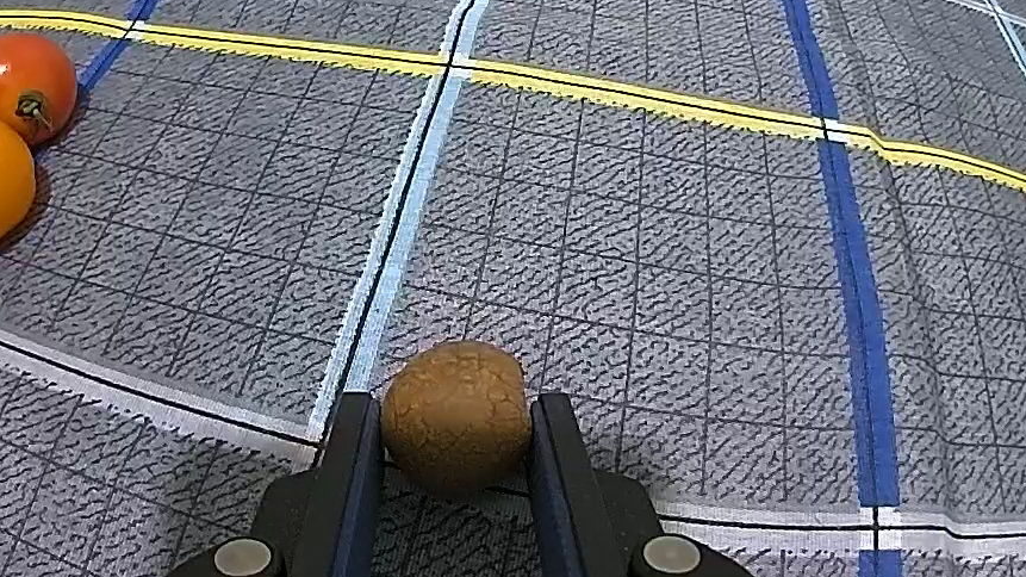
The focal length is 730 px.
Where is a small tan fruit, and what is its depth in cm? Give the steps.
Location: (453, 402)
Opposite edges: (442, 344), (467, 495)
Size in pixels = sqrt((467 - 442)^2 + (495 - 344)^2) = 153 px
Actual size ≈ 2.4 cm
Distance = focal length * actual size / size in pixels = 730 * 2.4 / 153 = 11.5 cm
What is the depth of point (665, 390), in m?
0.133
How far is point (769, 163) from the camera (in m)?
0.172
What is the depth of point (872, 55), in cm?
20.4
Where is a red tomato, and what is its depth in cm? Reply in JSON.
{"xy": [23, 79], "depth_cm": 16.1}
